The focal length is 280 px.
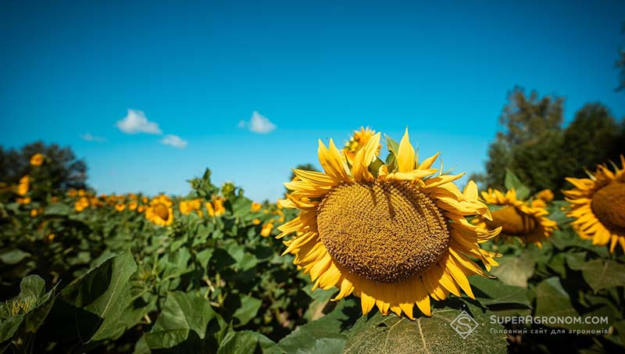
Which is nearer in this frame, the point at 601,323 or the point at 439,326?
the point at 439,326

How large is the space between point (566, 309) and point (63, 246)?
5800 mm

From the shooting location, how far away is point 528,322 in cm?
162

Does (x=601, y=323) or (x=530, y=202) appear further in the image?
(x=530, y=202)

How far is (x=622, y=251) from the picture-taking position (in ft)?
8.02

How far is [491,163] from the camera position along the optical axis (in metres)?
34.3

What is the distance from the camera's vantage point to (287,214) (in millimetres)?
3914

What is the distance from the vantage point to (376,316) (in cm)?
125

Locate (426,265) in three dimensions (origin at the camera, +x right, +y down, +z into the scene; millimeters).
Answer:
(487, 378, 1218)

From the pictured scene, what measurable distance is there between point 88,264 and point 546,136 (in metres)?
36.7

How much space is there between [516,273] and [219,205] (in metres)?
2.88

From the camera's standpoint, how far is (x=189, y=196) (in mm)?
2900

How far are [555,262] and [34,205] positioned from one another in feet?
20.7

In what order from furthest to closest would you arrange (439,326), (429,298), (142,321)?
1. (142,321)
2. (429,298)
3. (439,326)

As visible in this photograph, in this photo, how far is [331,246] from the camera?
130 cm

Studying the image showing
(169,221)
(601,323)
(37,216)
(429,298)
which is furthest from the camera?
(37,216)

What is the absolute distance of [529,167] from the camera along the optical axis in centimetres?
2581

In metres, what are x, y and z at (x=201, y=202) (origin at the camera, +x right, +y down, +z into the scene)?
(-1.68, 0.38, 4.32)

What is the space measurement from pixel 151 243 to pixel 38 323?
373 cm

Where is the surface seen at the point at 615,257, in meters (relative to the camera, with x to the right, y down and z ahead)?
(2.47, 0.66, 2.32)

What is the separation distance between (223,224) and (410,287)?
2031mm

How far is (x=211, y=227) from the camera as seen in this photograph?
287 cm

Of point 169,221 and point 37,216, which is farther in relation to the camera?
point 37,216
